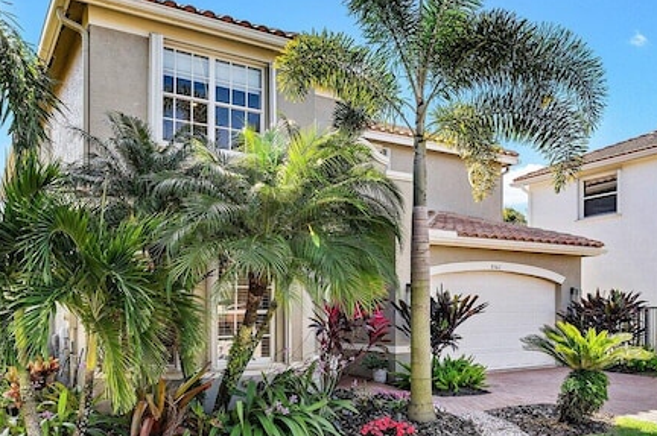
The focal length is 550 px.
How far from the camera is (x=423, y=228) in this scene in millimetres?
9734

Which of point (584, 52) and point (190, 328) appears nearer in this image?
point (190, 328)

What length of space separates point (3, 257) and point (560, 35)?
30.7 ft

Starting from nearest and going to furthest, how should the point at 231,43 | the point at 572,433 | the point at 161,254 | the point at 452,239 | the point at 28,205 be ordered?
1. the point at 28,205
2. the point at 161,254
3. the point at 572,433
4. the point at 231,43
5. the point at 452,239

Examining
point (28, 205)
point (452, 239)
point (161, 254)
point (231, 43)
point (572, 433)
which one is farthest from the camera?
point (452, 239)

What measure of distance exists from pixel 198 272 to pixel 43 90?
4.54 m

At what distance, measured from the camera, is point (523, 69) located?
389 inches

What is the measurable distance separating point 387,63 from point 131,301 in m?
6.41

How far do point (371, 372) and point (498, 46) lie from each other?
8.37m

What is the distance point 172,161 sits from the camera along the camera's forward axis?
28.3ft

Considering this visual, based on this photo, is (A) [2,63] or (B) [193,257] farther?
(A) [2,63]

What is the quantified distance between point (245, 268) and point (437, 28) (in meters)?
5.54

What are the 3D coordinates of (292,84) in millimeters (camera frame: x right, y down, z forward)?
(-653, -2407, 10012)

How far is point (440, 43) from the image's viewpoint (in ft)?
31.8

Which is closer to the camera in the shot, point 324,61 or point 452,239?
point 324,61

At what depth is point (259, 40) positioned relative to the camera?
37.5 ft

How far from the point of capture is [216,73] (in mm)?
11354

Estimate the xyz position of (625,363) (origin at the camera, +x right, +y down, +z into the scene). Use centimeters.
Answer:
(881, 434, 1655)

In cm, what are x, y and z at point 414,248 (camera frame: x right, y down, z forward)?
(151, 54, 980)

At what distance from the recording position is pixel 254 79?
1188 cm

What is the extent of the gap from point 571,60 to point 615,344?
4943mm

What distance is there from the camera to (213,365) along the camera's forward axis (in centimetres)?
1027

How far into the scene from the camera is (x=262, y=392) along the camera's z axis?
8.56 metres
